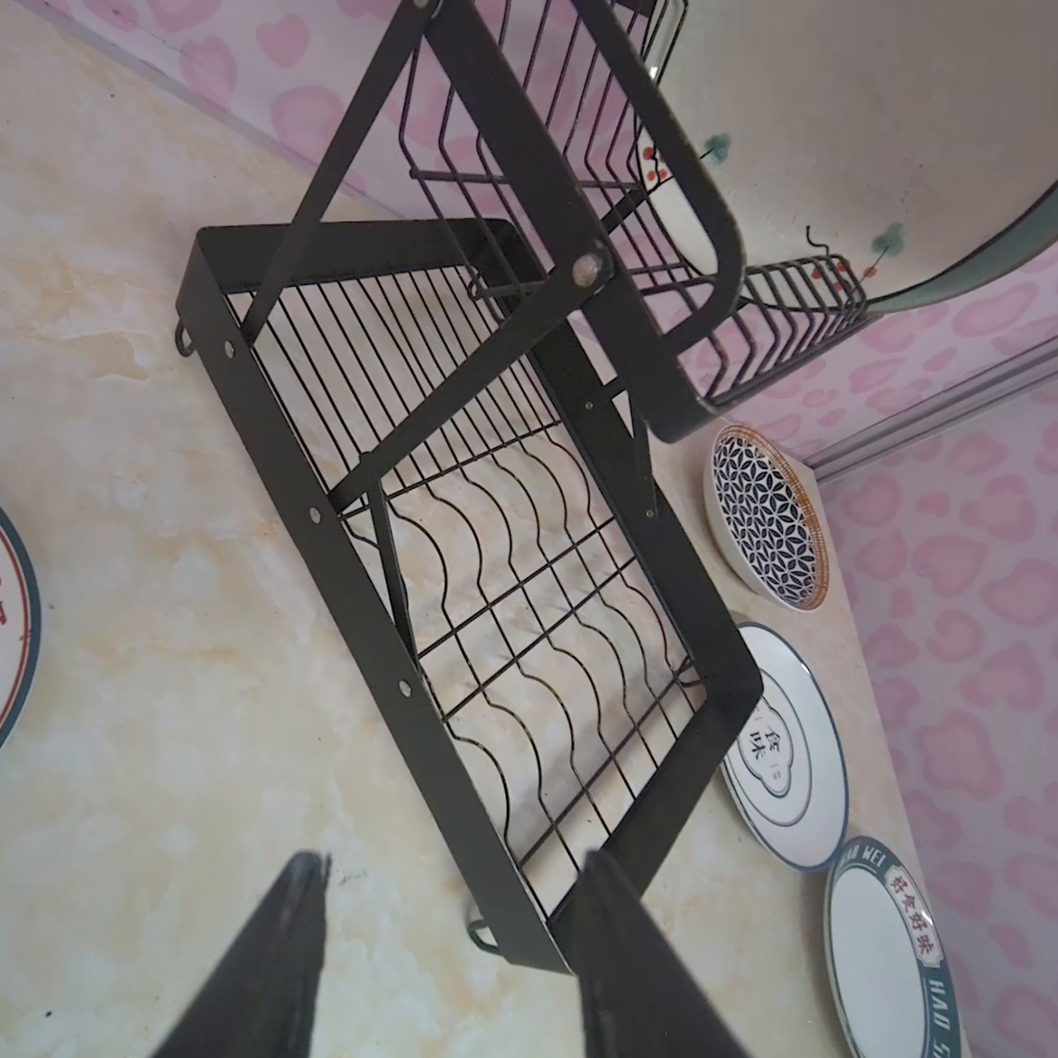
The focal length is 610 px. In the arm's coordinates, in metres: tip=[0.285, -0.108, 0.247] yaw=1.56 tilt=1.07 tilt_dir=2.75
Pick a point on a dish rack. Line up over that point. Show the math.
Dish rack: at (429, 505)
Where the gripper would land: (146, 877)
Error right in the image: about 0.137 m
Error up in the image: about 0.218 m
Image right, in the arm's axes = (cos(yaw), sin(yaw)) = (cos(1.56), sin(1.56)) = (0.011, 1.000)
Image up, in the arm's axes = (-sin(yaw), cos(yaw)) = (-1.000, 0.011)
Move = error right * image right + error up * image up = 0.137 * (0.011, 1.000) + 0.218 * (-1.000, 0.011) = (-0.216, 0.139) m
Goal = tip + move = (0.285, -0.108) + (-0.216, 0.139) = (0.069, 0.031) m
Distance to move = sqrt((-0.216)^2 + 0.139^2) = 0.257 m
Lined up already (within 0.02 m)? 0.257 >= 0.02, so no
